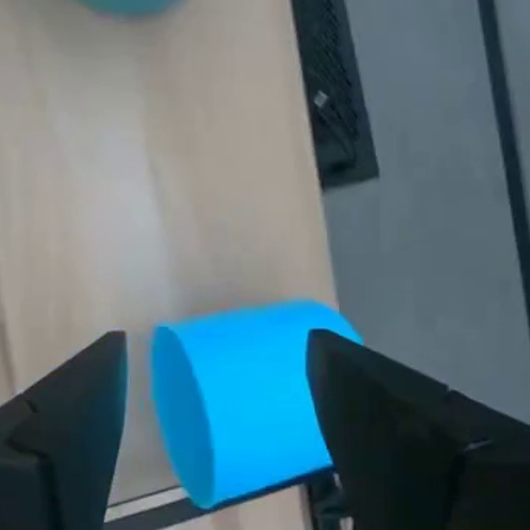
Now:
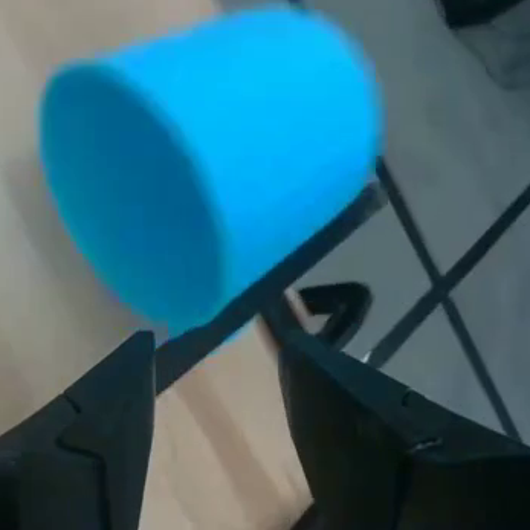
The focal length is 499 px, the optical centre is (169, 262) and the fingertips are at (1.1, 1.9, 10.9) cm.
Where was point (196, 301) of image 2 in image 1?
[202, 491]
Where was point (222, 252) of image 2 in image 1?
[214, 467]
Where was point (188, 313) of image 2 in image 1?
[199, 495]
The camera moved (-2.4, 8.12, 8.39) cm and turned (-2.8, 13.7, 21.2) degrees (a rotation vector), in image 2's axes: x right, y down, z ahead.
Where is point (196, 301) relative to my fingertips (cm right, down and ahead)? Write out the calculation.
In image 1: (202, 491)
Lens distortion: small
With the camera's turn undone = (202, 491) rotated by (2.8, -13.7, -21.2) degrees = (160, 456)
Disparity in y = 456 − 301 = 155 px
Pixels from centre = 456 − 262 = 194 px
Depth = (focal length × move down − pixels from centre × move ahead) ÷ disparity = (499 × 8.12 − 194 × 8.39) ÷ 155 = (4051.88 − 1627.66) ÷ 155 = 2424.22 ÷ 155 = 15.6 cm
Right of the camera = (x − centre x) × depth ÷ focal length = (196 − 169) × 15.6 ÷ 499 = 0.8 cm
Down from the camera = (y − centre y) × depth ÷ focal length = (301 − 262) × 15.6 ÷ 499 = 1.2 cm
Offset = (right, down, depth) − fingertips = (0.8, 1.2, 15.6) − (1.1, 1.9, 10.9) = (-0.3, -0.7, 4.7) cm
Would the fingertips close on that exact spot? no
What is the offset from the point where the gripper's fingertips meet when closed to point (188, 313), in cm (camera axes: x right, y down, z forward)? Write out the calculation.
In image 1: (199, 495)
Lens distortion: small
With the camera's turn undone = (199, 495) rotated by (2.8, -13.7, -21.2) degrees = (159, 461)
Disparity in y = 461 − 313 = 148 px
Pixels from centre = 461 − 262 = 199 px
Depth = (focal length × move down − pixels from centre × move ahead) ÷ disparity = (499 × 8.12 − 199 × 8.39) ÷ 148 = (4051.88 − 1669.61) ÷ 148 = 2382.27 ÷ 148 = 16.1 cm
Right of the camera = (x − centre x) × depth ÷ focal length = (188 − 169) × 16.1 ÷ 499 = 0.6 cm
Down from the camera = (y − centre y) × depth ÷ focal length = (313 − 262) × 16.1 ÷ 499 = 1.6 cm
Offset = (right, down, depth) − fingertips = (0.6, 1.6, 16.1) − (1.1, 1.9, 10.9) = (-0.5, -0.3, 5.2) cm
Would the fingertips close on that exact spot? no
